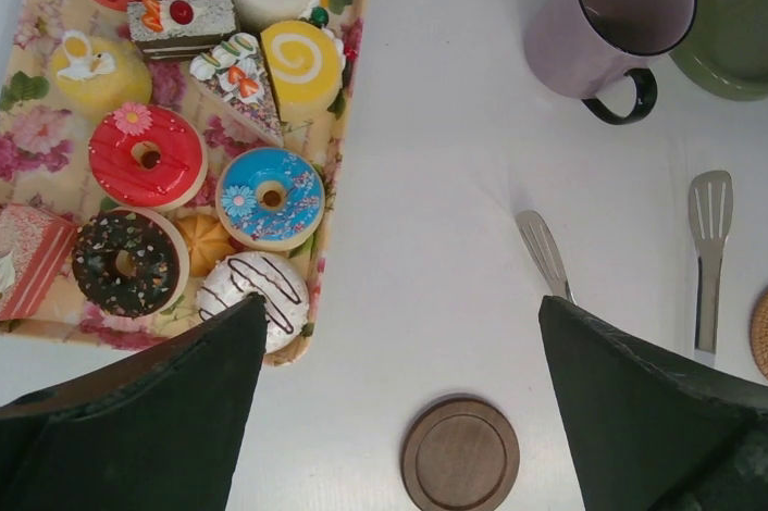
Sweeping across the image from its right edge, which of the blue donut at (269, 190) or the chocolate donut at (132, 250) would the gripper draw level with first?
A: the blue donut
B: the chocolate donut
-> A
For the shortest reach from an image edge to the tray at (35, 174), should the arm enter from the right or left edge?
A: right
B: left
-> B
Rotate the picture 90 degrees clockwise: which edge, top or bottom, is the chocolate donut at (132, 250) now closer to?
A: top
B: bottom
-> A
Looking from the bottom of the picture upward, is the red donut at (147, 157) seen earlier than the chocolate donut at (132, 250)?
A: yes
B: no
-> B
Using top-left origin pixel coordinates, which of the red donut at (147, 157) or the chocolate donut at (132, 250) has the maximum vertical coordinate?
A: the chocolate donut
B: the red donut
-> A
Which way should the wrist camera pan, right or left, to push the tray at (35, 174) out of the image soonest?
A: right
B: left
-> A
